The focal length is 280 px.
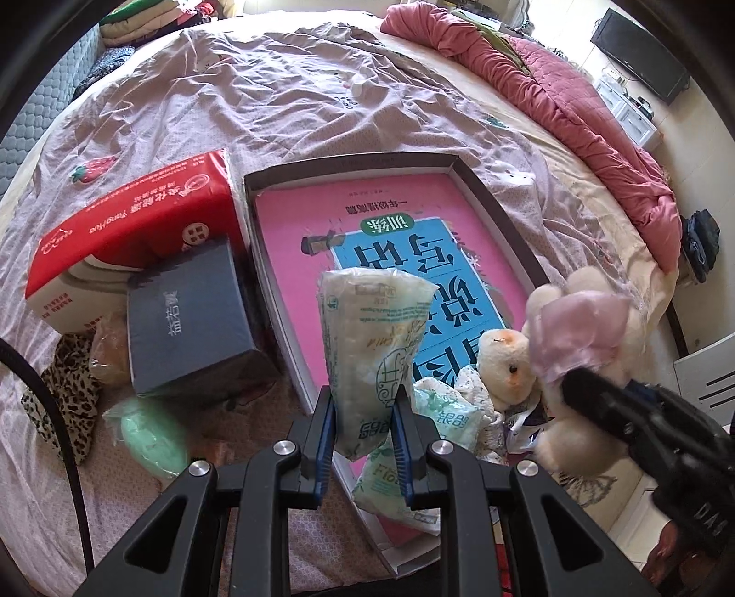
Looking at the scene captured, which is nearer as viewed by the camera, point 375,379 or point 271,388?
point 375,379

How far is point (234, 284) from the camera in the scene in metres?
0.13

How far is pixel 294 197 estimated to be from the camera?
216 millimetres

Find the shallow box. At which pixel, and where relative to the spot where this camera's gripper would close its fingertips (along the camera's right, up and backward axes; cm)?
(487, 192), offset (12.3, 16.4, -11.2)

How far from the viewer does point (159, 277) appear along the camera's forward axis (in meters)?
0.13

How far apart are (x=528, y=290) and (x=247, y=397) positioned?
0.26 m

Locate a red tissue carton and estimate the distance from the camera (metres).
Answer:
[132,229], 0.111 metres

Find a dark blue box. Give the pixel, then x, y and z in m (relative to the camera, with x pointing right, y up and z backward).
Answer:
[193,316], at (-0.085, 0.002, -0.121)

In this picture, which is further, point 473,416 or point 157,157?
point 157,157

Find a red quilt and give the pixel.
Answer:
(573,91)

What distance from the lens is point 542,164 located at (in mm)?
324

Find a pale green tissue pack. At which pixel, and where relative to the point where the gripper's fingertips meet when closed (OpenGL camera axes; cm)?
(372,340), offset (0.3, 2.8, 3.1)

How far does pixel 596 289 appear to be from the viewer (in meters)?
0.10

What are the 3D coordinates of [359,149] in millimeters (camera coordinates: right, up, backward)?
(-6, 184, -261)

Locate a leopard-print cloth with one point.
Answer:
[69,391]

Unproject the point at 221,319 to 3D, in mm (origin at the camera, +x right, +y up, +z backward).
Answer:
(-68, 1, -123)

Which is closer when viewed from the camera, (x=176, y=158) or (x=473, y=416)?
(x=473, y=416)

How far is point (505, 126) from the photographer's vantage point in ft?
1.21

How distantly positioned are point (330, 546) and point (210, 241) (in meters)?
0.20

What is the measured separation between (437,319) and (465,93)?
584 millimetres

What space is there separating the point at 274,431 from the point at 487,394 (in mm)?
136

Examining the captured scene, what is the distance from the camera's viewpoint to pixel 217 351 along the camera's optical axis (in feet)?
0.39

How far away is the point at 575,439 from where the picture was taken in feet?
0.29
